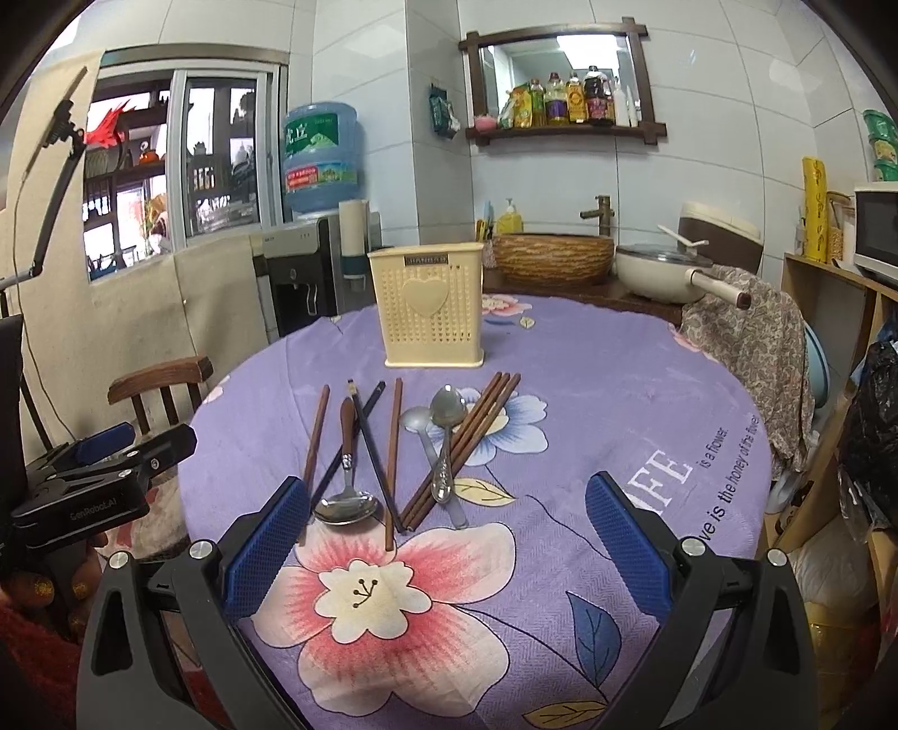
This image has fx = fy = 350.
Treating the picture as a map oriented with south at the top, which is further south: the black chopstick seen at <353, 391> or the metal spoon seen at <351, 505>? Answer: The black chopstick.
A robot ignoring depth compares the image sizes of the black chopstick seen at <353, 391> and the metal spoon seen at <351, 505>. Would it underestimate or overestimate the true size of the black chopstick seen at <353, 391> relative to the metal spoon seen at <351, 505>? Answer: Underestimate.
